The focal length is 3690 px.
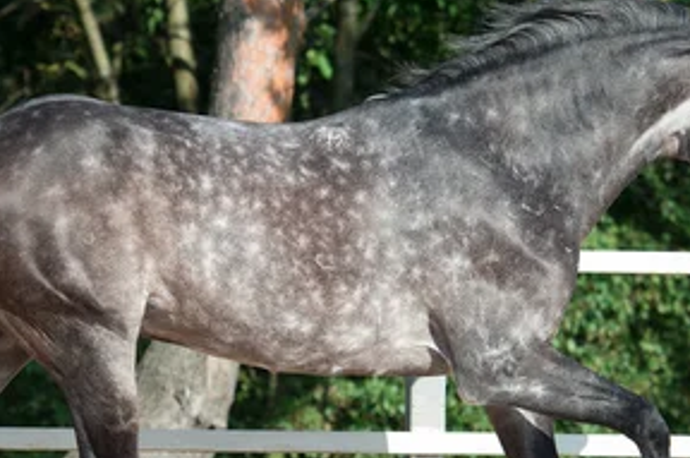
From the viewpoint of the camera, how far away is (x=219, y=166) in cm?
1126

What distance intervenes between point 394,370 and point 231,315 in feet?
1.89

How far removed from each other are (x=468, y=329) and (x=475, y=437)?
184 centimetres

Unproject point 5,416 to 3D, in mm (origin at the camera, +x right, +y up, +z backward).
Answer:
(-2231, -1229, -24242)

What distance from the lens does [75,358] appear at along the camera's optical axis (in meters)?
11.1

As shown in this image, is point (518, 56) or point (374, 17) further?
point (374, 17)

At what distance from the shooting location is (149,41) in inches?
1083

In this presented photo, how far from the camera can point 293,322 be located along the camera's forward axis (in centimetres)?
1125

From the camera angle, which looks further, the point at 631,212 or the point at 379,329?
the point at 631,212

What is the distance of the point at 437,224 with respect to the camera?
11.3 metres

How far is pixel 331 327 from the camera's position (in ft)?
36.9

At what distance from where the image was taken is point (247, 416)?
2391 cm

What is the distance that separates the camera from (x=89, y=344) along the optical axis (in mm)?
11030

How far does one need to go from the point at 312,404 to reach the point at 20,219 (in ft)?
38.0

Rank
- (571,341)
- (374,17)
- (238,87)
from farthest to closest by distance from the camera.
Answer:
(374,17) > (571,341) > (238,87)

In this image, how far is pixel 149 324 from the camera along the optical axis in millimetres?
11464

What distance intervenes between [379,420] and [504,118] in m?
10.3

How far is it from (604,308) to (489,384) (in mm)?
10932

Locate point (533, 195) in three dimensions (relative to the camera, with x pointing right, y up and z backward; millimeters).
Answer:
(580, 103, -11399)

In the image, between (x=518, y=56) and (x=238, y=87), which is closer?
(x=518, y=56)

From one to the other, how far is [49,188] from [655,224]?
14006 millimetres

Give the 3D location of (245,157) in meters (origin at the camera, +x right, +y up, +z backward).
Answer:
(-0.31, 0.22, -11.33)

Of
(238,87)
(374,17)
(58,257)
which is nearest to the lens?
(58,257)
